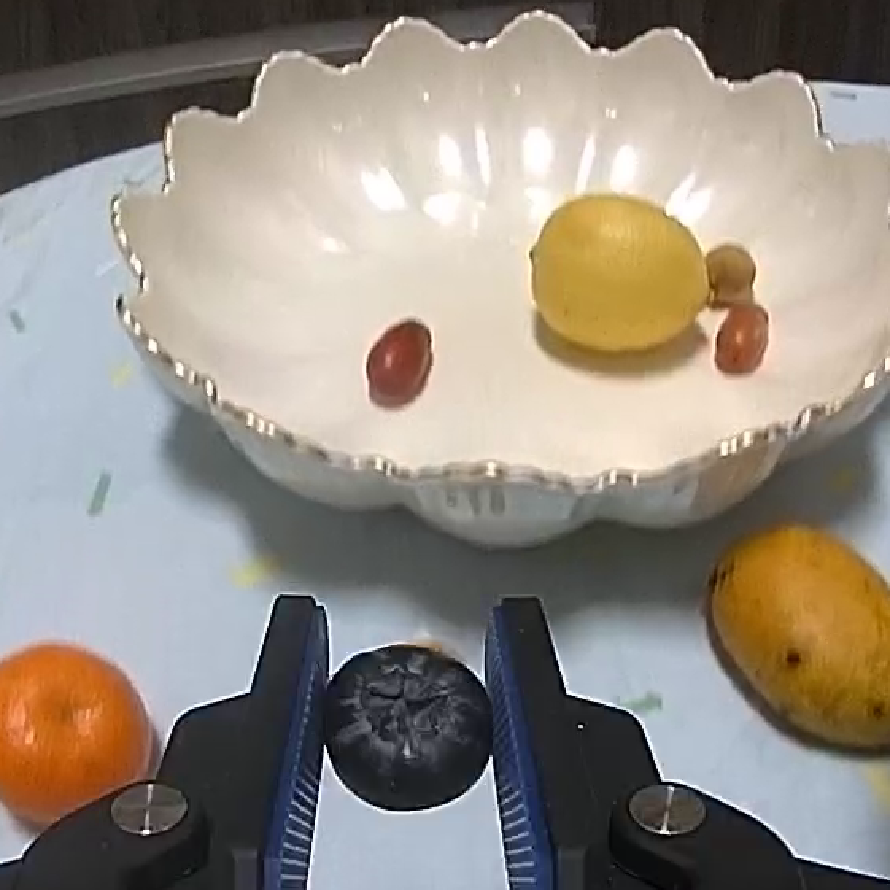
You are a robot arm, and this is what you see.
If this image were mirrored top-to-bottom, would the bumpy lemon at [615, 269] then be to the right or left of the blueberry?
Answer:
right
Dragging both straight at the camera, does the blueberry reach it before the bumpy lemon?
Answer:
yes
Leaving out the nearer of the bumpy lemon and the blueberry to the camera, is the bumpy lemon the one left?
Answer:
yes
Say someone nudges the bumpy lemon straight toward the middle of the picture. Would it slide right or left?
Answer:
left
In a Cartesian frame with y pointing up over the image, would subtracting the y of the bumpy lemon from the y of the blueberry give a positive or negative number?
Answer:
negative
